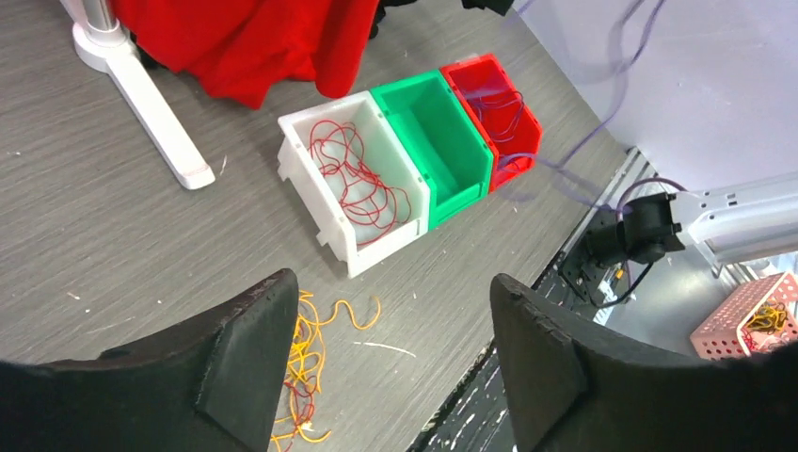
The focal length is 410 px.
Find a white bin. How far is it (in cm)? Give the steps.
Location: (356, 108)
Endpoints: (308, 108), (396, 250)
Apparent span = sqrt((396 - 308)**2 + (250 - 108)**2) = 167 px
Real span ~ 18.5 cm
Depth = focal length * real span / apparent span = 410 * 18.5 / 167 = 45.4 cm
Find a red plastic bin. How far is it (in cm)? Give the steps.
Location: (508, 126)
Endpoints: (475, 59), (521, 172)
Apparent span = sqrt((521 - 475)**2 + (172 - 59)**2) = 122 px
Real span ~ 17.7 cm
Depth = focal length * real span / apparent span = 410 * 17.7 / 122 = 59.5 cm
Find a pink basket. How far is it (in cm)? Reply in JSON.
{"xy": [722, 339], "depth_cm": 67.3}
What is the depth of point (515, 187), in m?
0.65
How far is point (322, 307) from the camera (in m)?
0.45
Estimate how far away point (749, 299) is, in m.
0.75
